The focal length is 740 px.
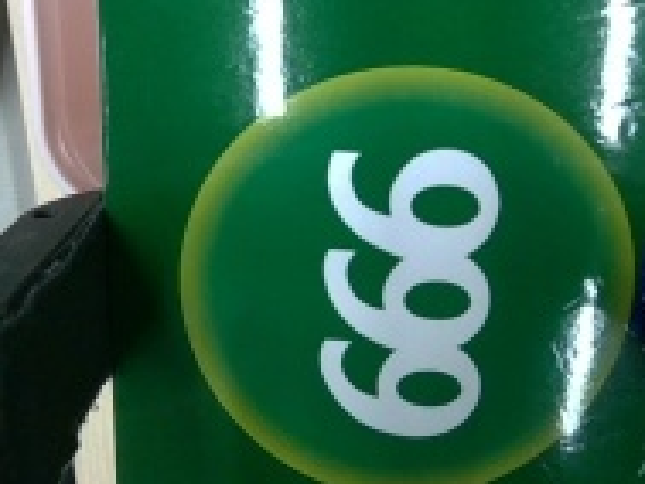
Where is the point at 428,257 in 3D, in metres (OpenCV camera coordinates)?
(0.011, 0.001, 0.079)

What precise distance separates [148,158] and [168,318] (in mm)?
19

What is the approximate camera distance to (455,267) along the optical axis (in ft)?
0.259

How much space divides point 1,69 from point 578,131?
0.361 m

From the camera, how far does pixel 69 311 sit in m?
0.077

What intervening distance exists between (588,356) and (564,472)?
0.015 m

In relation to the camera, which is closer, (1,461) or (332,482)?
(1,461)

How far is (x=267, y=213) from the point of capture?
79 mm

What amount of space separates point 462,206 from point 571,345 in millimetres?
20

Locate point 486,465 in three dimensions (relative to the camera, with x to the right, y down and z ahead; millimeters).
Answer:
(19, 25, 86)

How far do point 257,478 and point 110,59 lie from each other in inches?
2.00

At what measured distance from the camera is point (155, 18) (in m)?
0.073

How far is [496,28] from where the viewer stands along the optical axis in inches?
2.78

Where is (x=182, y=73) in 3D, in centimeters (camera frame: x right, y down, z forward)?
(-1.4, -1.7, 7.5)

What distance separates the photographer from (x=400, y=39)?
0.235 feet

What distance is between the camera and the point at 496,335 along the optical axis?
81 millimetres

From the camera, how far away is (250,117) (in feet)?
0.249

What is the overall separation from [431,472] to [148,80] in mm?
54

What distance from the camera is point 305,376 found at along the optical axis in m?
0.085
